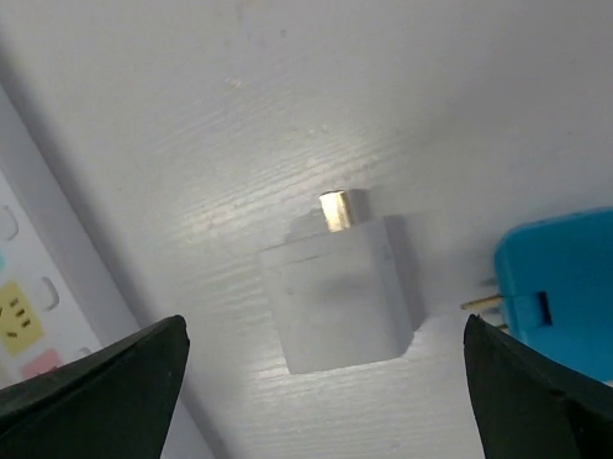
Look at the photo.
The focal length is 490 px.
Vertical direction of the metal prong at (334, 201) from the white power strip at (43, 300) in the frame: up
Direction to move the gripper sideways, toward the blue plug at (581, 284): right.
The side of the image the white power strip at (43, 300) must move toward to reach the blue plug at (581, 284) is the right.
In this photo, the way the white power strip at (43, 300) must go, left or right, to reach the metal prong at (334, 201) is right.
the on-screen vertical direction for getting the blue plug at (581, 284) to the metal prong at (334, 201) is up
